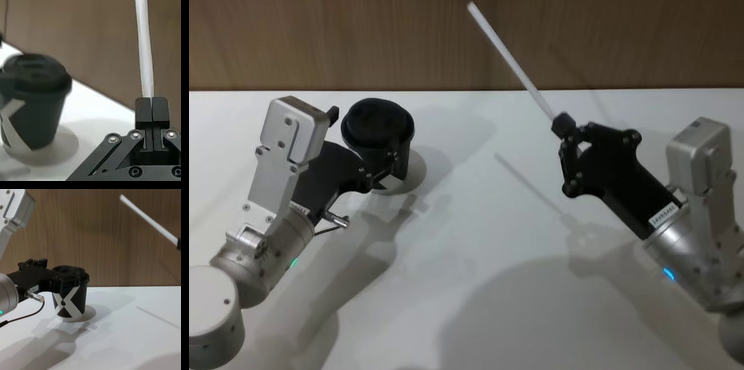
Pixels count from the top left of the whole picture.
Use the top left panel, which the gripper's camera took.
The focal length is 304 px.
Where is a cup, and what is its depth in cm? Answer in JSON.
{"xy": [30, 107], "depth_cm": 33.8}
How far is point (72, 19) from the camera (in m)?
0.562
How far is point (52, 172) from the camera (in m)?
0.369
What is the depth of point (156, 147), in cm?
15.5
